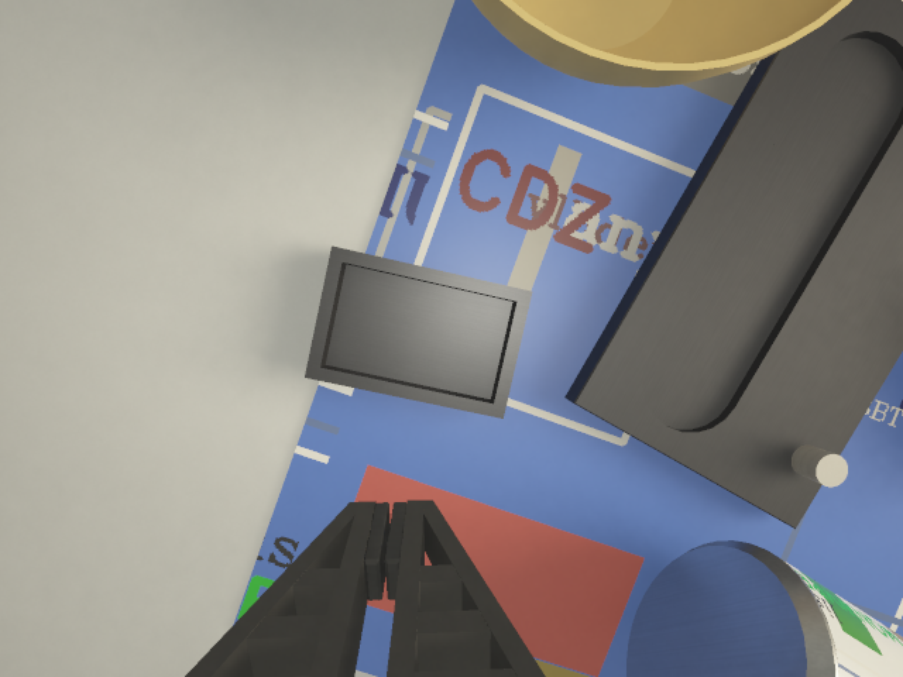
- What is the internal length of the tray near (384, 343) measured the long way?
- ~61 millimetres
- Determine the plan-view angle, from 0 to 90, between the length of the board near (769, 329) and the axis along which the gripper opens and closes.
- ~59 degrees
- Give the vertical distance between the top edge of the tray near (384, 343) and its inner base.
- ~8 millimetres
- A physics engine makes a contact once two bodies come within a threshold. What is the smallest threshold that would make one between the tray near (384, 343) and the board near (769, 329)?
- ~24 millimetres
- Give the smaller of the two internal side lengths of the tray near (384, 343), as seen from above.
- ~36 millimetres
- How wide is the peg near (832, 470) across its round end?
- ~12 millimetres
